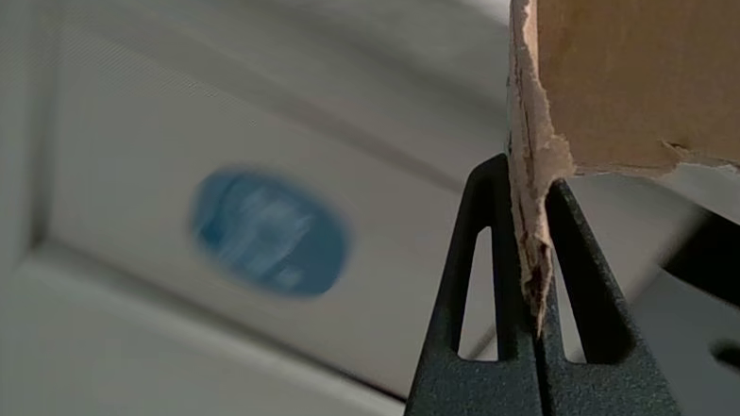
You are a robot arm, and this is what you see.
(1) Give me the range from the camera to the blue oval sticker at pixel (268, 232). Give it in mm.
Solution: around 378 mm
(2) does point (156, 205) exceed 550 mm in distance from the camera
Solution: no
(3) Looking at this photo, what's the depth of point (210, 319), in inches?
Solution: around 17.4 in
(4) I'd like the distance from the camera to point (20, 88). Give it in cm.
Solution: around 35.2 cm
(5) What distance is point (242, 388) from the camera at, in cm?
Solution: around 45.3 cm
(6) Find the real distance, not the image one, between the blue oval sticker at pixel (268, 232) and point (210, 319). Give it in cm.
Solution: around 10.1 cm
